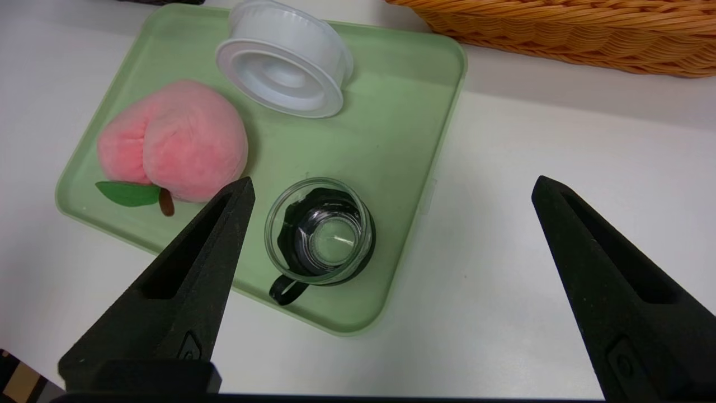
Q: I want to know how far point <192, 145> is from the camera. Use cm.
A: Approx. 27.2 cm.
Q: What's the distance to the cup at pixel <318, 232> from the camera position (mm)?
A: Approx. 303 mm.
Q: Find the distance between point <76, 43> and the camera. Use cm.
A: Approx. 47.3 cm.
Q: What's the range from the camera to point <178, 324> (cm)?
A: Approx. 7.0 cm.
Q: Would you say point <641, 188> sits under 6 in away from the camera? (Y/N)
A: N.
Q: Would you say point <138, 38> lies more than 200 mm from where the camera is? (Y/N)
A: Y.
